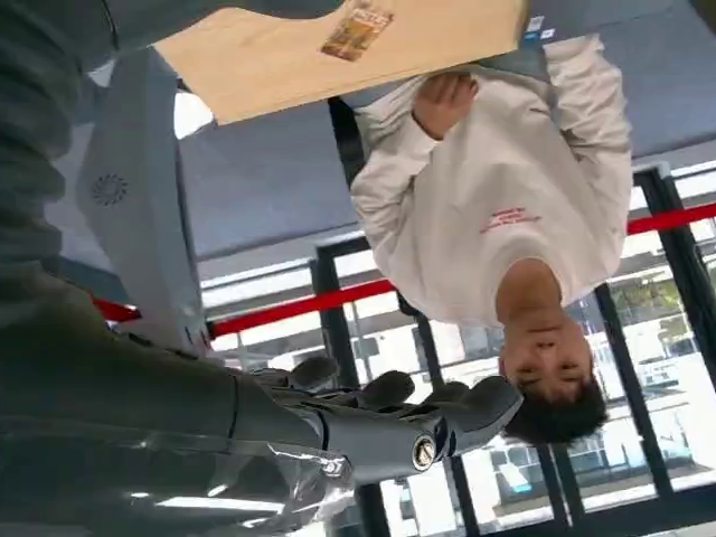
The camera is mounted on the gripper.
Query: How far away from the viewer does the spot at column 359, row 256 sit?
Result: 3.69 m
Query: What depth does the camera see the spot at column 141, row 248 at?
Result: 1.26 m
Query: Find the real distance, not the image one, between the spot at column 264, row 210 and the spot at column 141, row 248.
Result: 1.70 m
Query: What's the camera depth reading for the spot at column 678, row 443?
Result: 2.97 m
